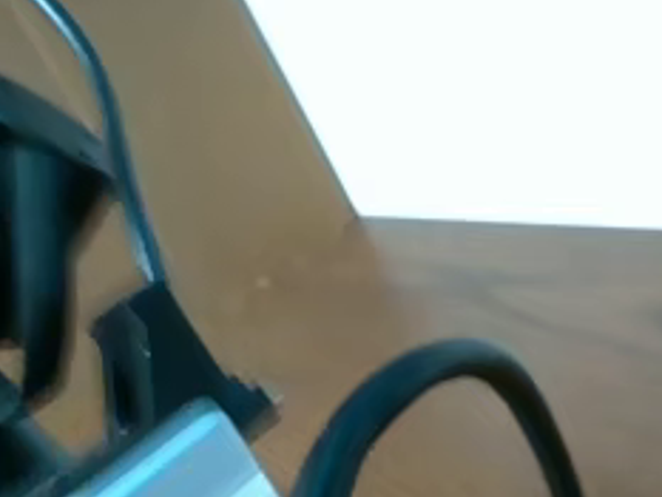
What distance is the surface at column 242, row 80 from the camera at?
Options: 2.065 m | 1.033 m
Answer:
1.033 m
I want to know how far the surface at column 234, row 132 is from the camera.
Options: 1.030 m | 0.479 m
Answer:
1.030 m
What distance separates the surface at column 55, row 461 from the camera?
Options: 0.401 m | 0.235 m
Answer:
0.235 m
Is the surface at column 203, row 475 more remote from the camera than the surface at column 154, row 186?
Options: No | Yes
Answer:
No
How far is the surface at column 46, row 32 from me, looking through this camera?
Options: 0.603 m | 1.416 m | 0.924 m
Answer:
0.924 m
